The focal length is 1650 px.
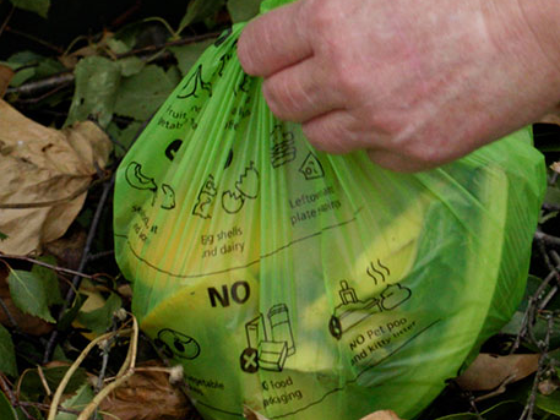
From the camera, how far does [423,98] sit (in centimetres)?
66

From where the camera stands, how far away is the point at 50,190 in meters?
0.99

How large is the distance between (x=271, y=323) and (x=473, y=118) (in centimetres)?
18

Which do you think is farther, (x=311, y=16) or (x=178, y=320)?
(x=178, y=320)

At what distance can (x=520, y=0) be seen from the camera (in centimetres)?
63

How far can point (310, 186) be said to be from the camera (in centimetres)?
78

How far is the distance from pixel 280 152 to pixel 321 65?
108mm

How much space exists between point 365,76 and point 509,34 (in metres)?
0.06

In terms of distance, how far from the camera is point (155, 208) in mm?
838

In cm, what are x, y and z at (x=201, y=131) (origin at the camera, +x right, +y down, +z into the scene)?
(-4, -4, 81)

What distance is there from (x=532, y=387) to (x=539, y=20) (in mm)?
230

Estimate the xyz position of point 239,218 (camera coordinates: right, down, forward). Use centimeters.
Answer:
(-2, 0, 79)

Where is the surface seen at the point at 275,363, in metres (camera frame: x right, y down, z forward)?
(0.00, 0.07, 0.79)

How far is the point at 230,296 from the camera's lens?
0.79 m

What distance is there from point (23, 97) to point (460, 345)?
420mm

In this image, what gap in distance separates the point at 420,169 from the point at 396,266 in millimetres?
93

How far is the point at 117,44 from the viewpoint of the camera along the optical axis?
1153mm

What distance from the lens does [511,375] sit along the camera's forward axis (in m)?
0.85

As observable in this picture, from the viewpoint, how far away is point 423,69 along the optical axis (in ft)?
2.13
